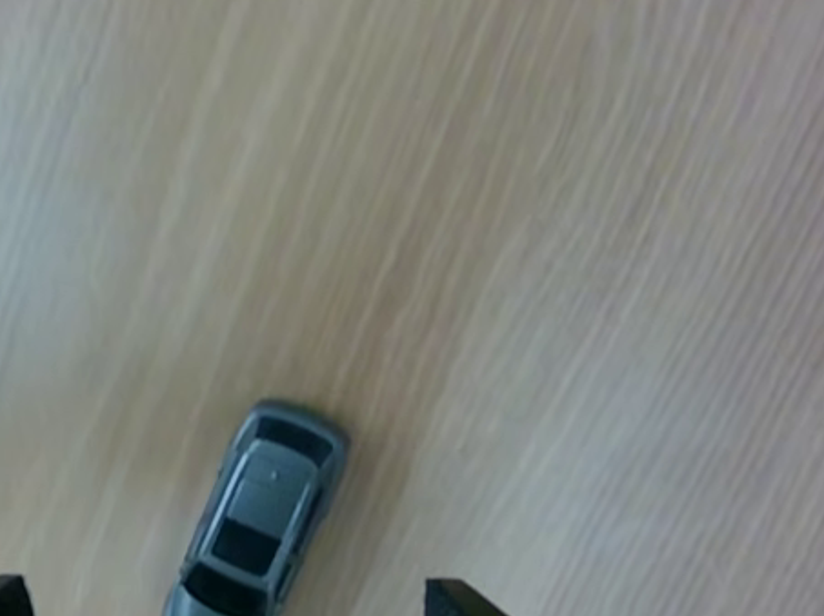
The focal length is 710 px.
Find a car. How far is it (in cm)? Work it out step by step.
Position in the image: (253, 535)
Edge pixels: (203, 514), (303, 559)
Apparent size = √((303 − 203)² + (559 − 514)²) = 110 px
Actual size ≈ 2.5 cm
Depth = focal length × actual size / apparent size = 710 × 2.5 / 110 = 16.1 cm
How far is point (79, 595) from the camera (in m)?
0.180
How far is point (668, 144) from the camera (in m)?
0.154
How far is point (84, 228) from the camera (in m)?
0.163
